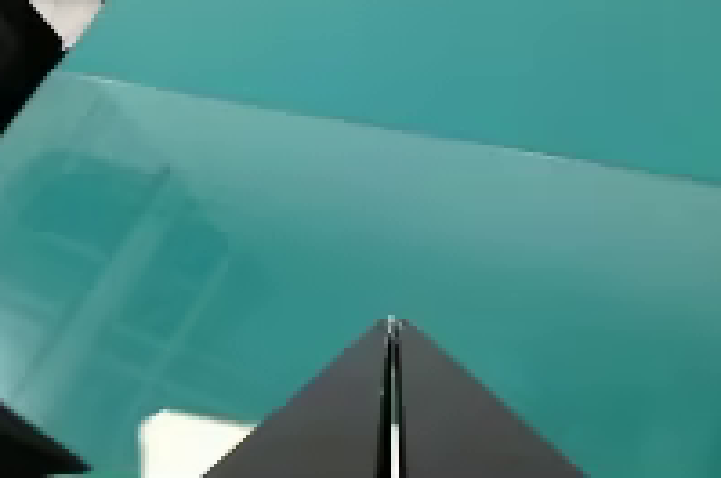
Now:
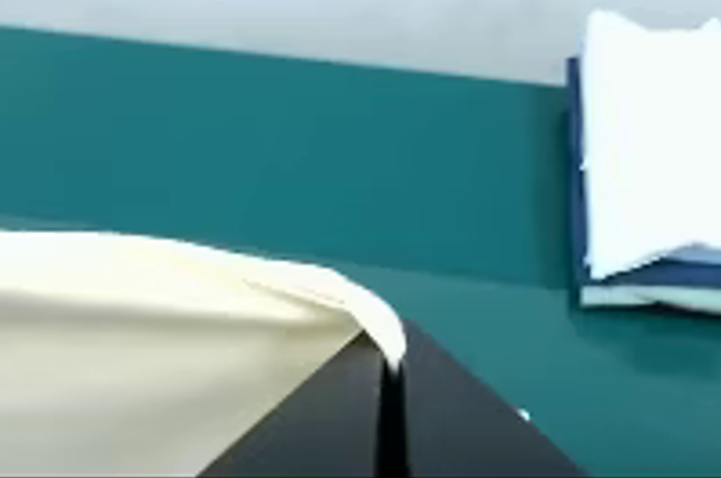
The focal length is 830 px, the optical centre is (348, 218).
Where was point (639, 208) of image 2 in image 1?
out of view
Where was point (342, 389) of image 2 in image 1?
on the gripper
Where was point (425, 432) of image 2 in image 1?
on the gripper
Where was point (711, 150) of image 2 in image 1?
out of view
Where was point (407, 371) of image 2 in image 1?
on the gripper
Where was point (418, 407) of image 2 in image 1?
on the gripper
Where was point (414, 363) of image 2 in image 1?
on the gripper
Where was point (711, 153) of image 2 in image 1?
out of view
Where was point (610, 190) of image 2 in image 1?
out of view
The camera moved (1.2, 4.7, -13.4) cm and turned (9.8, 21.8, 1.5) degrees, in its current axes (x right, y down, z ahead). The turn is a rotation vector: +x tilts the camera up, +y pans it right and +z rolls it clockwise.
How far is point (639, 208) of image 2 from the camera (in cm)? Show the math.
Same point in image 1: out of view, so can't triangulate
Estimated depth ≈ 76.7 cm
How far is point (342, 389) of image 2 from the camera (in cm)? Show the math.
Same point in image 1: it moves with the camera, so can't triangulate
Estimated depth ≈ 13.2 cm
